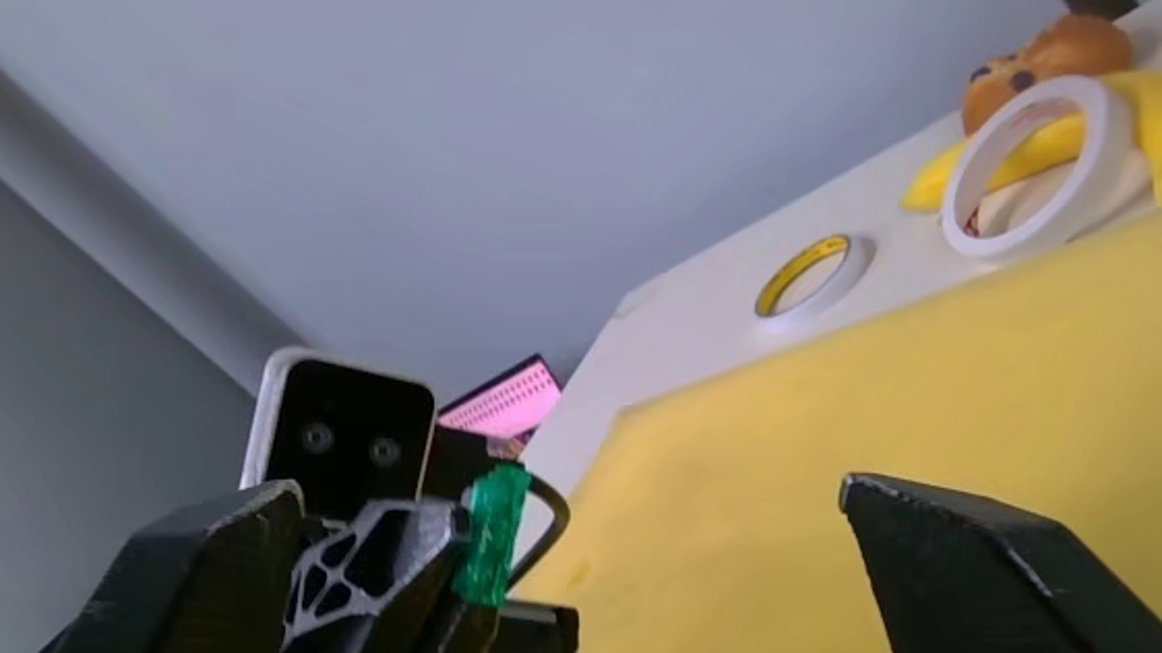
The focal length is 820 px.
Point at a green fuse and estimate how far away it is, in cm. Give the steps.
Location: (497, 499)
Endpoints: (475, 603), (505, 465)
Apparent size = √((505 − 475)² + (603 − 465)²) = 141 px
True size ≈ 2.1 cm
Depth = focal length × true size ÷ apparent size = 820 × 2.1 ÷ 141 = 12.2 cm
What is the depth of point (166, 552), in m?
0.071
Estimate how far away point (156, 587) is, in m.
0.067
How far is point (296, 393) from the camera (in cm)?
20.7
